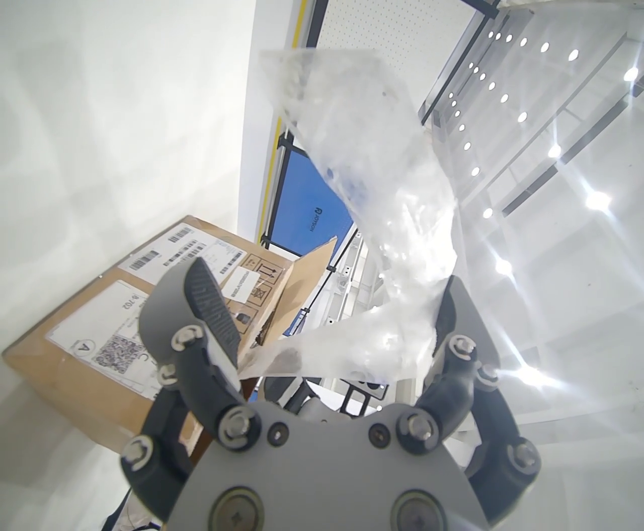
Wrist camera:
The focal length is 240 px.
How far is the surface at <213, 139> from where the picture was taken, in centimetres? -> 30.4 centimetres
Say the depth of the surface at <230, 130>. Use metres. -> 0.333 metres
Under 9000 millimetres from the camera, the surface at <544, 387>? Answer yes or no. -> yes
